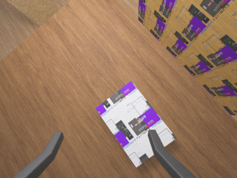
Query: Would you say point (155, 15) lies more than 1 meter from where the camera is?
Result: nope
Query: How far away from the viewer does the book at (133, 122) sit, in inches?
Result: approximately 14.9 inches
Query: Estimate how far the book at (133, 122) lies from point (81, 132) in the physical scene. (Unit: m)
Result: approximately 0.199 meters
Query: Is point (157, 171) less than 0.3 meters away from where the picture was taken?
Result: nope
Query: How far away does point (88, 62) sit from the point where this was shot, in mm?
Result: approximately 461 millimeters
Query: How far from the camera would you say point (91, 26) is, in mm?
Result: approximately 477 millimeters
